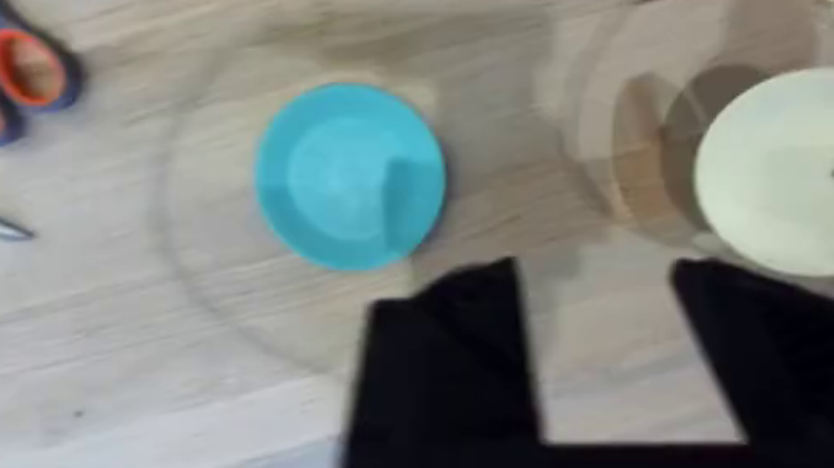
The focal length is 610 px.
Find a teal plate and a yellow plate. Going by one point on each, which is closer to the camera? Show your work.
Teal plate: at (349, 175), depth ≈ 37.7 cm
Yellow plate: at (806, 170), depth ≈ 32.6 cm
Comparison: 32.6 < 37.7
Closer to the camera: yellow plate
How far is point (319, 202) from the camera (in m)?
0.378
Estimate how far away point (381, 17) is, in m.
0.368
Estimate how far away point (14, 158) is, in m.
0.358
